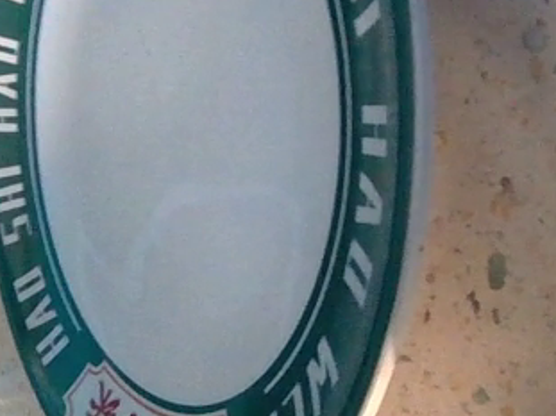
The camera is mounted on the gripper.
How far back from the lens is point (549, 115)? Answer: Approx. 9 cm.
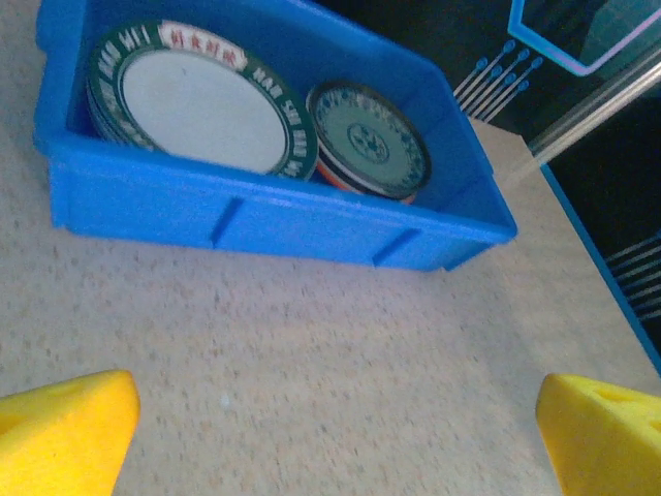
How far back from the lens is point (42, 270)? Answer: Approx. 24 cm.
